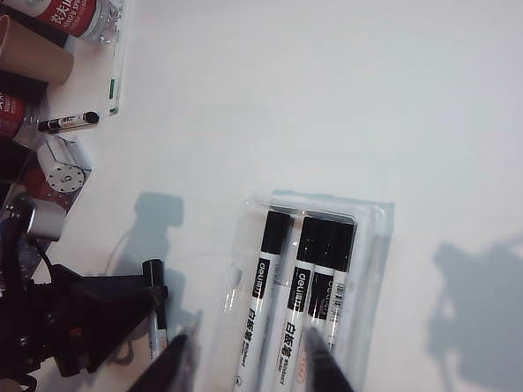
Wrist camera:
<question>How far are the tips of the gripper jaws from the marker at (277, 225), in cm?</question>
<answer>approx. 20 cm</answer>
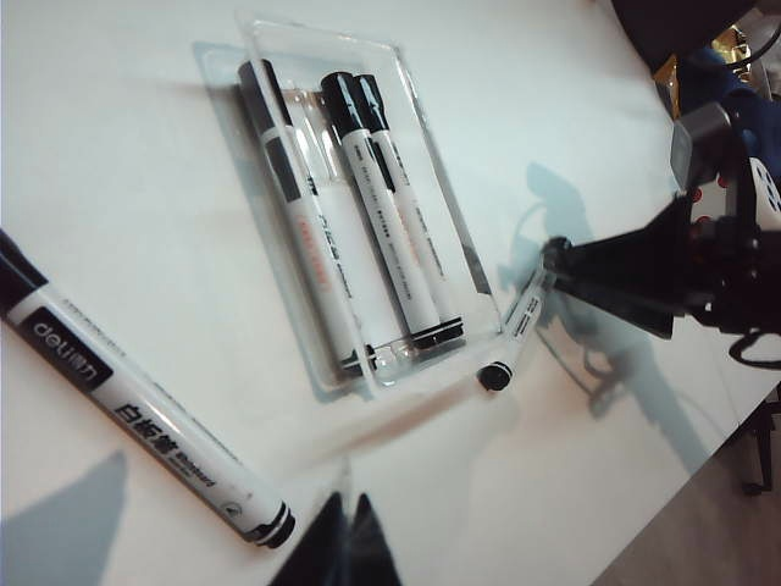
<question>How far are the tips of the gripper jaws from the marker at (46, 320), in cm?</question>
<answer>approx. 12 cm</answer>
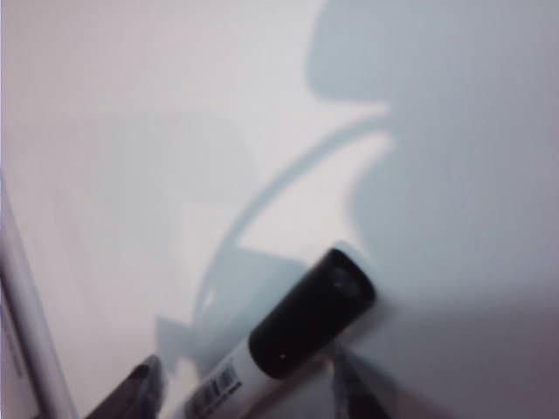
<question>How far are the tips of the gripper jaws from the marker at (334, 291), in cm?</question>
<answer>approx. 3 cm</answer>
